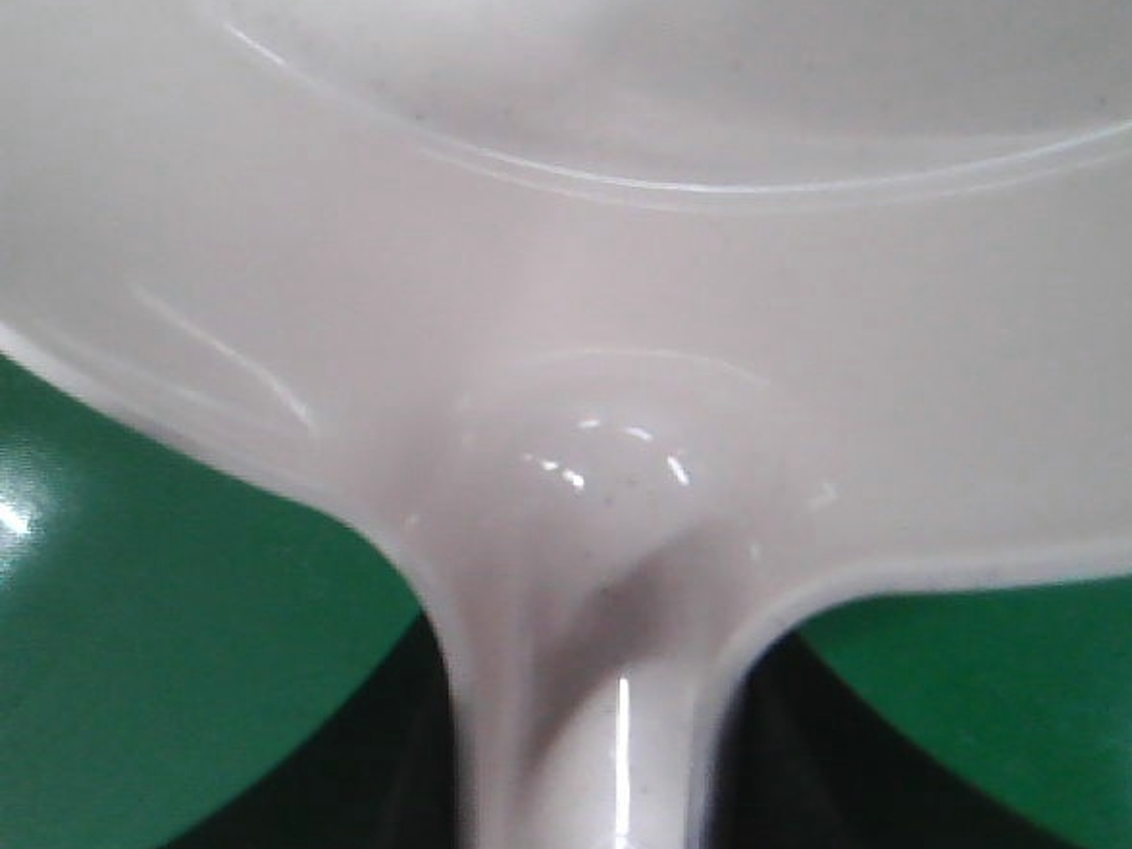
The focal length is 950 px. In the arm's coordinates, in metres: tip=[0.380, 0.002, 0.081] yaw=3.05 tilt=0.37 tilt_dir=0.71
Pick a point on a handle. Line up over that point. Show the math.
Handle: pixel (580, 763)
Going straight down, the gripper lands at: (592, 647)
Offset right in the image ≈ 0.003 m
Offset up in the image ≈ 0.001 m
Image right, in the arm's axes = (cos(yaw), sin(yaw)) = (cos(3.05), sin(3.05)) = (-0.996, 0.091)
Image up, in the arm's axes = (-sin(yaw), cos(yaw)) = (-0.091, -0.996)
Move = offset right * image right + offset up * image up = 0.003 * (-0.996, 0.091) + 0.001 * (-0.091, -0.996) = (-0.003, -0.001) m
Goal = tip + move = (0.380, 0.002) + (-0.003, -0.001) = (0.377, 0.001) m
Length of the move = sqrt((-0.003)^2 + (-0.001)^2) = 0.003 m
Lined up before the move (within 0.02 m)? 0.003 < 0.02, so yes
